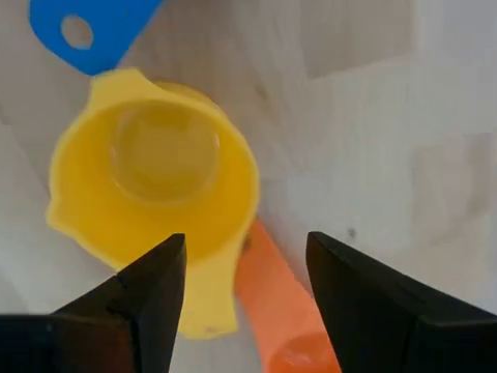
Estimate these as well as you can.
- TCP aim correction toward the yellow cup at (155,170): 0.04 m to the left; 0.01 m up
